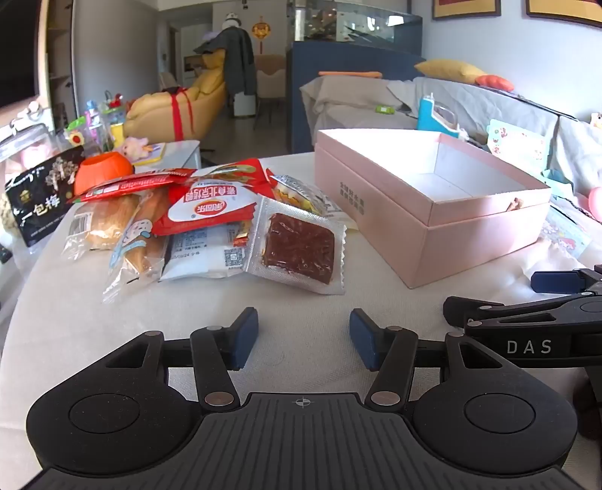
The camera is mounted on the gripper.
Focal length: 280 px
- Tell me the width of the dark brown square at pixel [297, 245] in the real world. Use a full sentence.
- In reality, the dark brown square at pixel [297, 245] is 4.9 cm wide.
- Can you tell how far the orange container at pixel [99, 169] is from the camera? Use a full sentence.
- Relative to the camera, the orange container at pixel [99, 169] sits at a depth of 46.0 cm.
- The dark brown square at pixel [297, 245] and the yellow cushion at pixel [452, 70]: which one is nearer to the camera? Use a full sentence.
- Out of the dark brown square at pixel [297, 245] and the yellow cushion at pixel [452, 70], closest to the camera is the dark brown square.
